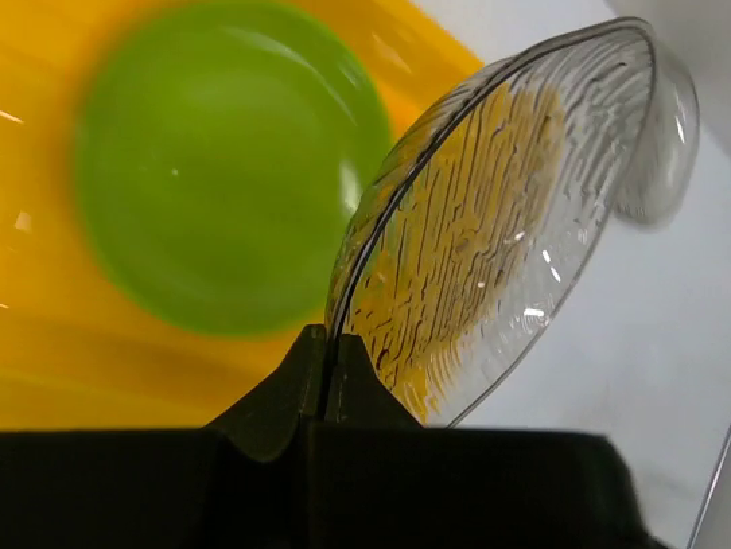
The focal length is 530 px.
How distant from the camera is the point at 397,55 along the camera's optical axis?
0.929ft

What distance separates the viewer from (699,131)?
0.51m

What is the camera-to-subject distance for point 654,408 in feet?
1.84

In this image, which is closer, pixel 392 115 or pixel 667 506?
pixel 392 115

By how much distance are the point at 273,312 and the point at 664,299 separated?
1.415 feet

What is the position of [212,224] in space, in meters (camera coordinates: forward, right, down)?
(0.269, -0.078, -0.026)

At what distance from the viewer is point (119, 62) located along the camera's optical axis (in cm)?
23.7

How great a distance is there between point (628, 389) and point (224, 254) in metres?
0.44

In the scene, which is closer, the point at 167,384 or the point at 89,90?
the point at 89,90

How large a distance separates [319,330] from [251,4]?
189 mm

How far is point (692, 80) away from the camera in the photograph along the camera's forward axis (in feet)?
1.56

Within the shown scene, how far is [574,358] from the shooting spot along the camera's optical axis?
46.9 centimetres

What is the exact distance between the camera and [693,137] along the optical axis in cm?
49.8

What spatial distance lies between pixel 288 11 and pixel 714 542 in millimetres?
844

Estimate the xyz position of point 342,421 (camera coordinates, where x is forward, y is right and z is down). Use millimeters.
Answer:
(82, -4, 23)

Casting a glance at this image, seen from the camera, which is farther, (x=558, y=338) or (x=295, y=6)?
(x=558, y=338)

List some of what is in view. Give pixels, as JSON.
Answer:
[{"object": "clear plate", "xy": [504, 224]}]

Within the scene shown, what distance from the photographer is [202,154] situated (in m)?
0.26
